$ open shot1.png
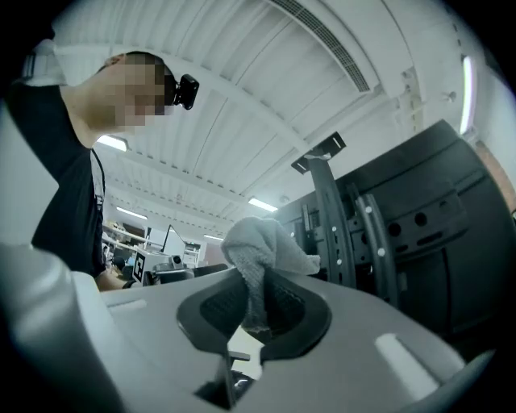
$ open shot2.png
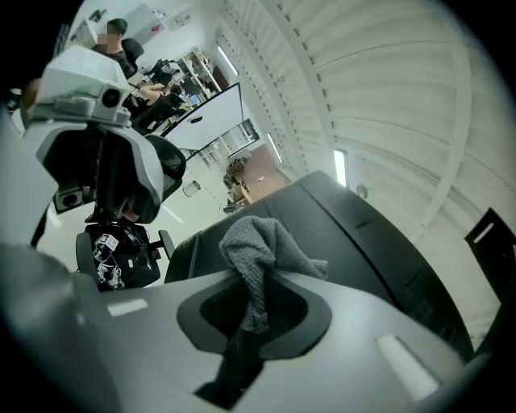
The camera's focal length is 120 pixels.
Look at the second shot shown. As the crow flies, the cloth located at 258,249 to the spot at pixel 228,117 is 162.4 cm.
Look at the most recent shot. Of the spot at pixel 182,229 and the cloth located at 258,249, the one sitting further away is the spot at pixel 182,229.
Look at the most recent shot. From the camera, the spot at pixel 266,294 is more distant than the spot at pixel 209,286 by 2.5 cm.
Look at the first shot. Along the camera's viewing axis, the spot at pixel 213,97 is 105.5 cm out.
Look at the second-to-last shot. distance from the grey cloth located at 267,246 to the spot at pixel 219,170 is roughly 221.4 cm
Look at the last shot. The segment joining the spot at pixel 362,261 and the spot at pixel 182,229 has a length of 217.4 cm.
